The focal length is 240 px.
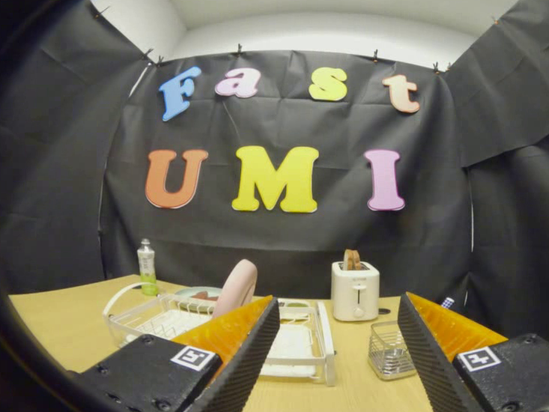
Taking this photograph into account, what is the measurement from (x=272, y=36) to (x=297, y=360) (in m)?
1.792

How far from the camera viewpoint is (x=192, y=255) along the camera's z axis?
0.969 metres

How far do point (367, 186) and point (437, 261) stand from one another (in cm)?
50.3

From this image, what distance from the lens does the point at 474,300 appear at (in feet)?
2.359

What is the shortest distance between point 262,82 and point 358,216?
2.951 ft

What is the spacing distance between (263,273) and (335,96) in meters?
1.003

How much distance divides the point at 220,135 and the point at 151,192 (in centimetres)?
43.9

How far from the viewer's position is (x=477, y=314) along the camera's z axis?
0.670 metres

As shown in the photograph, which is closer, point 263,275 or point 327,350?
point 327,350

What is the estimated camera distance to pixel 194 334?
9.6cm

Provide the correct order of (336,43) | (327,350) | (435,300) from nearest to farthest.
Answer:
1. (327,350)
2. (435,300)
3. (336,43)

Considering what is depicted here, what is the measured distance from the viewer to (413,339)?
9.0 cm

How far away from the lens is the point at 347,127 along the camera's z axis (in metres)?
1.039

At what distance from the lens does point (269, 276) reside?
0.933 meters

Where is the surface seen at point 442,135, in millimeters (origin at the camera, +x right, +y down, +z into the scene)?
(808, -418, 939)

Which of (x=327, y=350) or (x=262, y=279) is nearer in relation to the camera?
(x=327, y=350)

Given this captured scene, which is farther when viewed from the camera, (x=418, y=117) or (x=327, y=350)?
(x=418, y=117)

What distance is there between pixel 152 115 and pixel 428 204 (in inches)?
58.01

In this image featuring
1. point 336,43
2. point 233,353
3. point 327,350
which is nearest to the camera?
point 233,353

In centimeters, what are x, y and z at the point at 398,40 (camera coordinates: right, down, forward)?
(74.7, -136.5, 113.0)

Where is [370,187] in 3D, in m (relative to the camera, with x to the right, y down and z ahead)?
(0.401, -0.090, 0.962)

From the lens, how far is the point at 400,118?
1.004 metres

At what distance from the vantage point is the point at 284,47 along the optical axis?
117.3 cm
